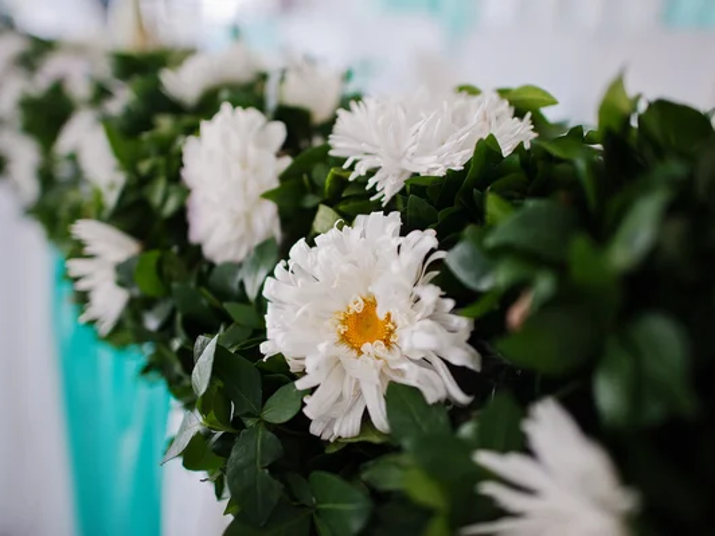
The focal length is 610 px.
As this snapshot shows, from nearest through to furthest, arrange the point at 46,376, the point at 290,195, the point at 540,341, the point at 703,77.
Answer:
1. the point at 540,341
2. the point at 290,195
3. the point at 703,77
4. the point at 46,376

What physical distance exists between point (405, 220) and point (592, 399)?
0.53ft

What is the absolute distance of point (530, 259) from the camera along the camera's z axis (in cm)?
26

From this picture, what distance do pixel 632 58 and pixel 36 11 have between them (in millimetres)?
3763

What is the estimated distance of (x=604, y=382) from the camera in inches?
8.8

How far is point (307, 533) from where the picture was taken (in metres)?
0.33

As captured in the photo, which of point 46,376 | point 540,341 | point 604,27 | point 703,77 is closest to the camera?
point 540,341

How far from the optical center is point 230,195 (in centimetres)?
47

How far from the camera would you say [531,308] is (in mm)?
246

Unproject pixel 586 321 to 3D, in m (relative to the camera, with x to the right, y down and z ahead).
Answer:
(0.09, 0.02, 0.23)

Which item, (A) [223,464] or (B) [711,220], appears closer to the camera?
(B) [711,220]

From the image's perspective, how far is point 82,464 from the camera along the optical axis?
3.12 feet

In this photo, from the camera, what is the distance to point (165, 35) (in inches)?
51.9

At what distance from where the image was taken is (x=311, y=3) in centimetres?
298

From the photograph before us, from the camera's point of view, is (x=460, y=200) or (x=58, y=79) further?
(x=58, y=79)

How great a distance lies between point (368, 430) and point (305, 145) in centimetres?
32

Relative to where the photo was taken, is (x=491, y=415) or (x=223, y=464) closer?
(x=491, y=415)

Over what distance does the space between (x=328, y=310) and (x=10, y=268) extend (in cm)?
127

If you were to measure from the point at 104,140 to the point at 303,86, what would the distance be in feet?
0.93

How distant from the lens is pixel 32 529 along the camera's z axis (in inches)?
51.7

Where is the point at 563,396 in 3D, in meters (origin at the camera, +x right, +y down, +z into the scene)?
(0.09, 0.05, 0.26)

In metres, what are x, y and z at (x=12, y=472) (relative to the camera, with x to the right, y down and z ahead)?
(-0.77, 0.46, 1.35)

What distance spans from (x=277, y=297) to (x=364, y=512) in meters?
0.12
